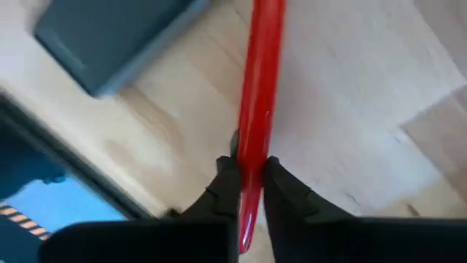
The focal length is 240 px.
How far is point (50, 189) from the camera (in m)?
0.164
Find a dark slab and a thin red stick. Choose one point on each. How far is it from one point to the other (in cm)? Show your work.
Dark slab: at (109, 36), depth ~ 10.3 cm
Thin red stick: at (261, 80), depth ~ 9.8 cm
Difference in the image plane ~ 6.9 cm
Depth difference = 10.3 - 9.8 = 0.5 cm
Straight-line distance = sqrt(difference in the image plane**2 + depth difference**2) = sqrt(6.9**2 + 0.5**2) = 6.9 cm
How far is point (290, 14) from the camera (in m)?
0.103
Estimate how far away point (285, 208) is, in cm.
7.3
